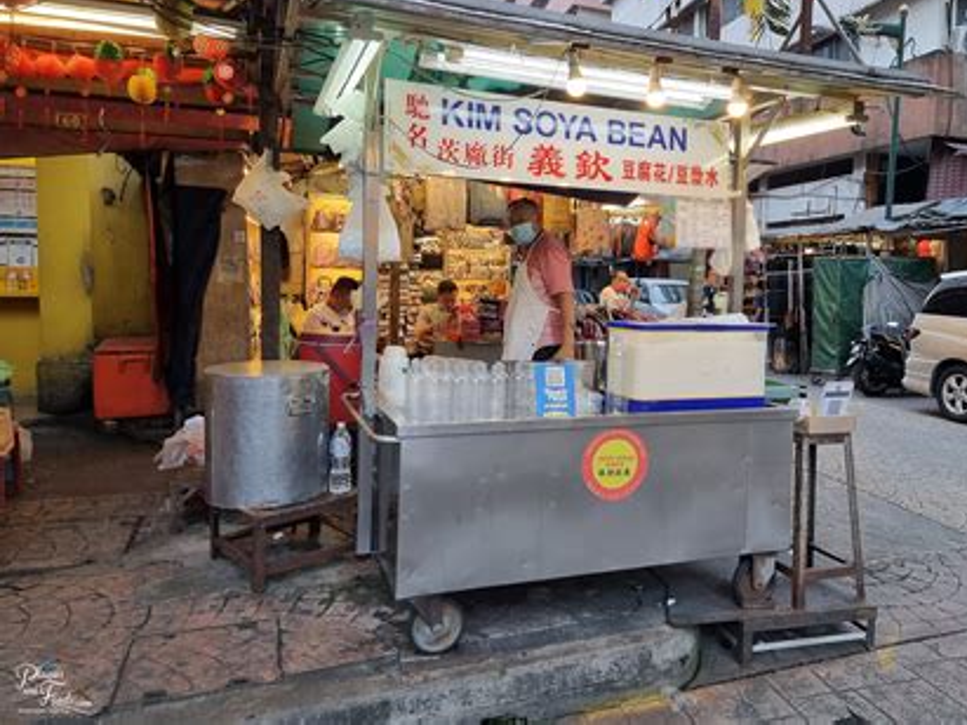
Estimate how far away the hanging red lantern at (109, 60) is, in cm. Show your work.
Opposite edges: (110, 41), (110, 85)
True size ≈ 30.1 cm
Size in pixels = 85 − 41 = 44 px
Focal length ≈ 730 px
Depth = focal length × true size ÷ size in pixels = 730 × 30.1 ÷ 44 = 499.4 cm
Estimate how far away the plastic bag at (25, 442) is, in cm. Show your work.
Opposite edges: (23, 426), (27, 462)
True size ≈ 29.0 cm
Size in pixels = √((27 − 23)² + (462 − 426)²) = 36 px
Depth = focal length × true size ÷ size in pixels = 730 × 29.0 ÷ 36 = 588.1 cm
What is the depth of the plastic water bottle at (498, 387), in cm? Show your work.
Opposite edges: (499, 362), (498, 420)
True size ≈ 30.3 cm
Size in pixels = √((499 − 498)² + (420 − 362)²) = 58 px
Depth = focal length × true size ÷ size in pixels = 730 × 30.3 ÷ 58 = 381.4 cm
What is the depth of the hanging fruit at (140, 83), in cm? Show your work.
Opposite edges: (143, 66), (143, 104)
True size ≈ 26.4 cm
Size in pixels = 104 − 66 = 38 px
Depth = focal length × true size ÷ size in pixels = 730 × 26.4 ÷ 38 = 507.2 cm
